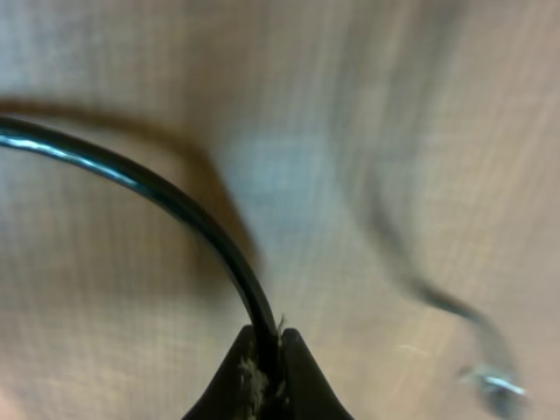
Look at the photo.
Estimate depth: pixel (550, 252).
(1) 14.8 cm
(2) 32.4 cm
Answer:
1
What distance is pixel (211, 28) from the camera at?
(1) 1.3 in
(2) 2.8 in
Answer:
2
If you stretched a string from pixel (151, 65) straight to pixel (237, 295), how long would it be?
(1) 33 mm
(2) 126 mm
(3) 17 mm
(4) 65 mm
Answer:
4
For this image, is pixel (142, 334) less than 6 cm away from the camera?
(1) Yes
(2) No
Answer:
2
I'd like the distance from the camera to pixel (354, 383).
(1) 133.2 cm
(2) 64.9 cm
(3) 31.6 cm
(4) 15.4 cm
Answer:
4
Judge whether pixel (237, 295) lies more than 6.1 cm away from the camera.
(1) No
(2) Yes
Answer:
2
